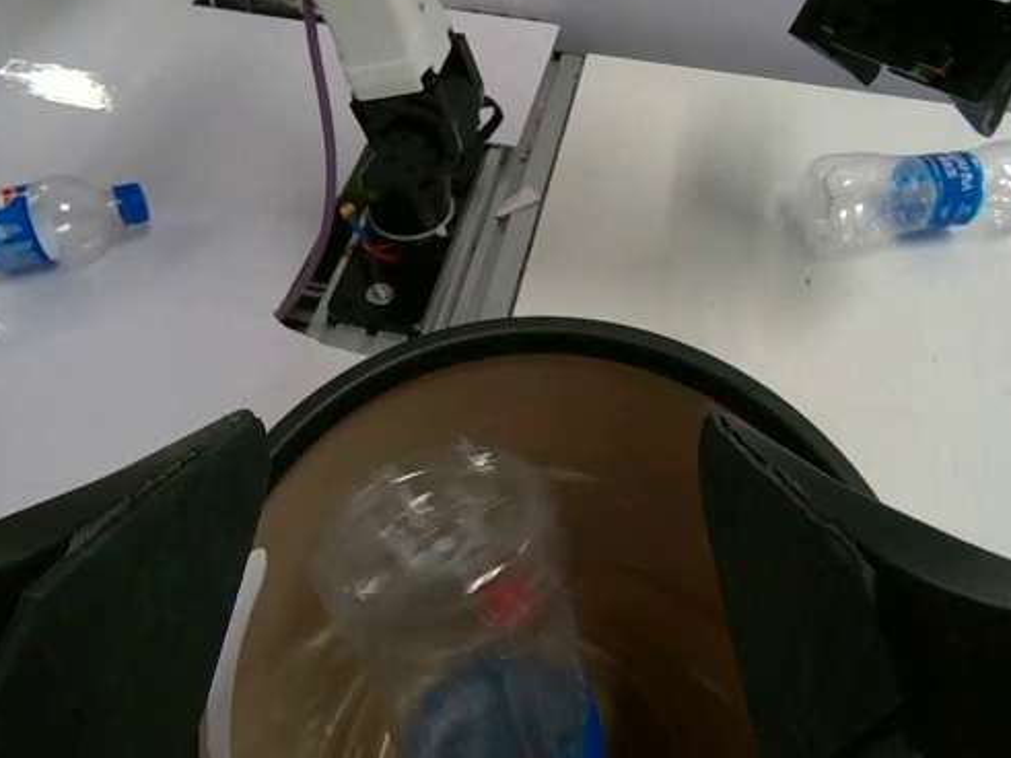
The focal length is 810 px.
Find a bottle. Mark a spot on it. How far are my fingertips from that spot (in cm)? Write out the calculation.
Where the fingertips would meet: at (483, 431), depth ≈ 14.9 cm
Bottle: at (52, 221), depth ≈ 57.7 cm
Ahead = object depth - fingertip depth = 57.7 - 14.9 = 42.8 cm
Right of the fingertips ≈ -32.9 cm
Down from the fingertips ≈ -10.3 cm
Straight-line distance = √(ahead² + right² + down²) = √(42.8² + (-32.9)² + (-10.3)²) = 55.0 cm
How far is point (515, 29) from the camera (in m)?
0.786
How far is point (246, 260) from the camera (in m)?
0.608
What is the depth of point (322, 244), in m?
0.606
